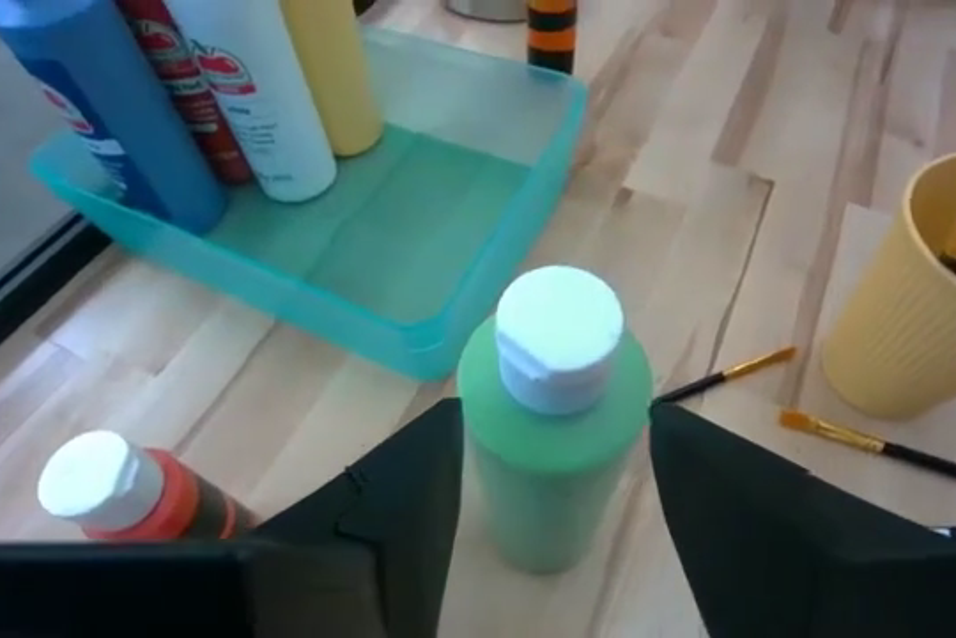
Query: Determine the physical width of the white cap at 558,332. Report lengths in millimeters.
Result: About 25 millimeters
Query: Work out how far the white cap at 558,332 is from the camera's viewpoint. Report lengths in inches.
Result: About 4.6 inches
